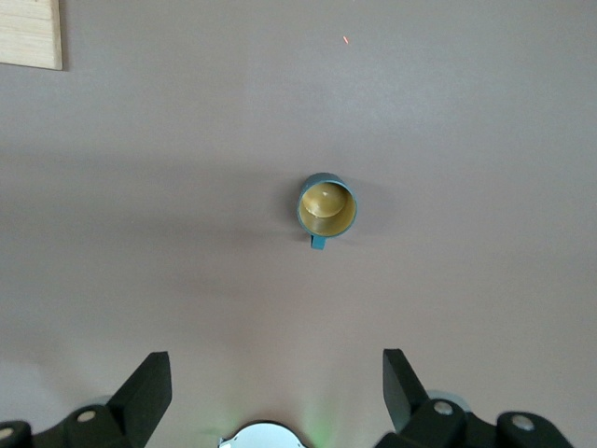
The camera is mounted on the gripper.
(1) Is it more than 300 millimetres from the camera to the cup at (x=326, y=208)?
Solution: Yes
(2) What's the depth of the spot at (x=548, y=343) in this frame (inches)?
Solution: 25 inches
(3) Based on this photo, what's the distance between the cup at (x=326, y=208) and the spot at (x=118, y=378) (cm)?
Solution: 52 centimetres
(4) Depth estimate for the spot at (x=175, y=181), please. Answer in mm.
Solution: 581 millimetres
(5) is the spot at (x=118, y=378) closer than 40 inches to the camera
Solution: Yes
